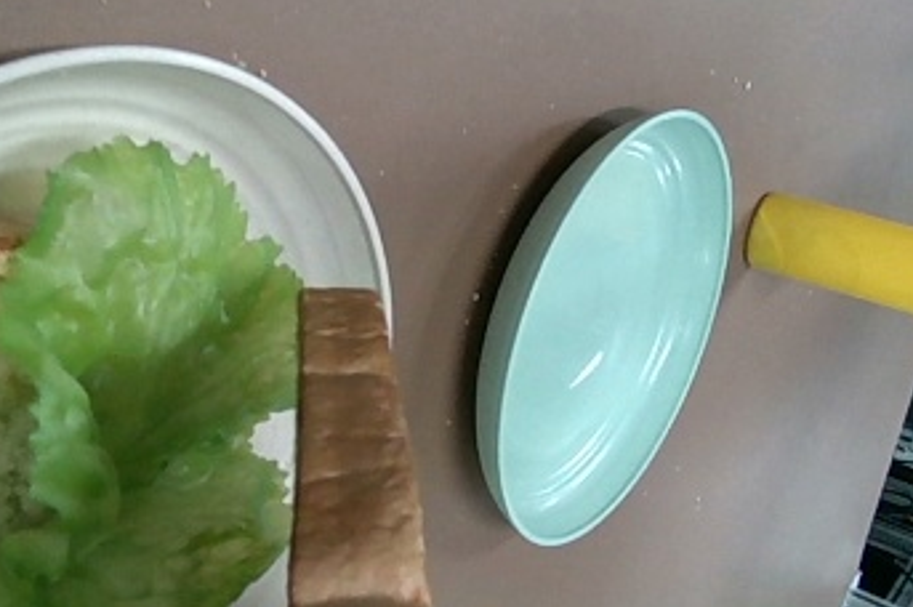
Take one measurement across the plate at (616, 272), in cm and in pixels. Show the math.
True size ≈ 18.6 cm
Edges: (529, 538), (670, 114)
Size in pixels = sqrt((670 - 529)^2 + (538 - 114)^2) = 447 px
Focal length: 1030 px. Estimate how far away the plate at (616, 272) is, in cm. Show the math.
Depth = focal length * true size / size in pixels = 1030 * 18.6 / 447 = 42.9 cm
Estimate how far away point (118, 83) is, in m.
0.212
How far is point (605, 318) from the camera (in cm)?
47.2
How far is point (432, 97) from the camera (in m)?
0.326
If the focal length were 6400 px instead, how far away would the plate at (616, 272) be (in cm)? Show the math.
Depth = focal length * true size / size in pixels = 6400 * 18.6 / 447 = 266.3 cm
